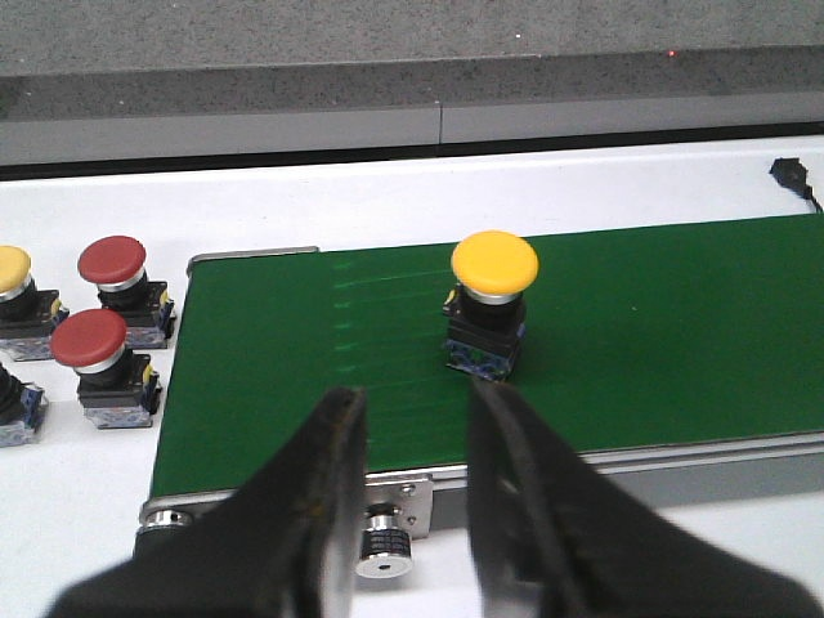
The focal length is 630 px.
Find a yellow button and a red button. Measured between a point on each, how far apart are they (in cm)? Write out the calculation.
Yellow button: at (493, 263), depth ≈ 28.3 cm
Red button: at (110, 260), depth ≈ 37.3 cm
Difference across the image ≈ 21.4 cm
Depth difference = 37.3 − 28.3 = 9.0 cm
Total distance = √(difference across the image² + depth difference²) = √(21.4² + 9.0²) = 23.2 cm
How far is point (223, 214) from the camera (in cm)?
51.4
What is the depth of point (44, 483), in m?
0.355
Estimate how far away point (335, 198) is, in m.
0.526
